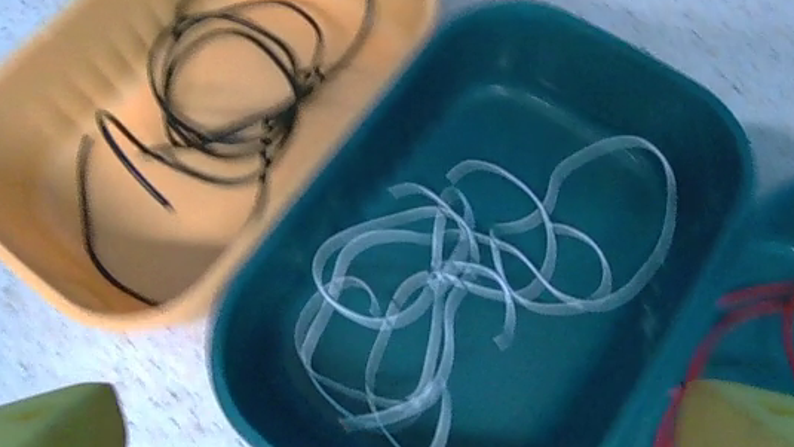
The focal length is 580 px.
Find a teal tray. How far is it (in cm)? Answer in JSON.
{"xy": [518, 83], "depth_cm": 33.6}
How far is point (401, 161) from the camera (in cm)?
32.2
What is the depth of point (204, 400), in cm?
29.0
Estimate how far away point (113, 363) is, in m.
0.298
